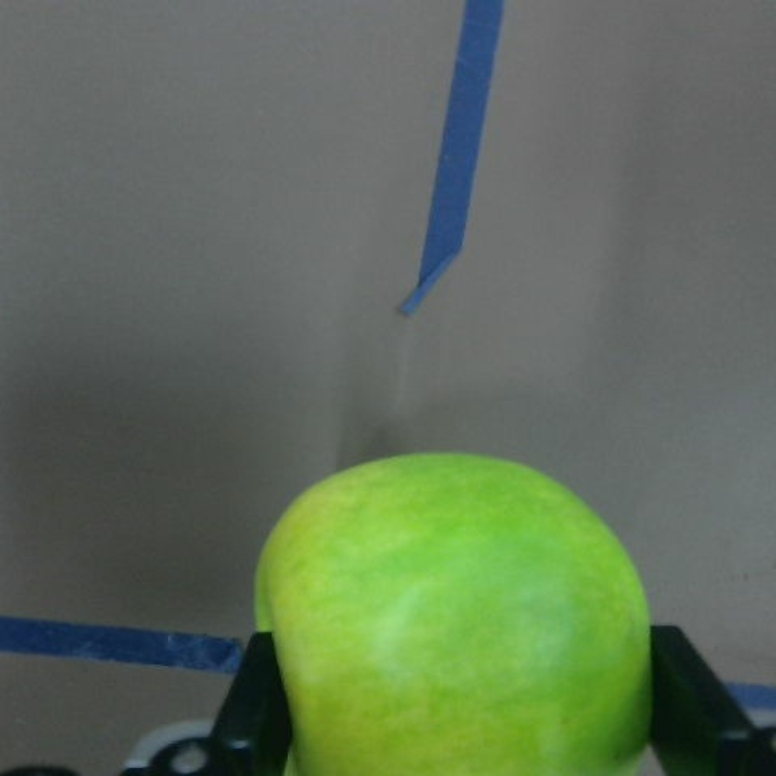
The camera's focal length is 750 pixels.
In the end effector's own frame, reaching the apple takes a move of 0 cm to the left, 2 cm up and 2 cm back.
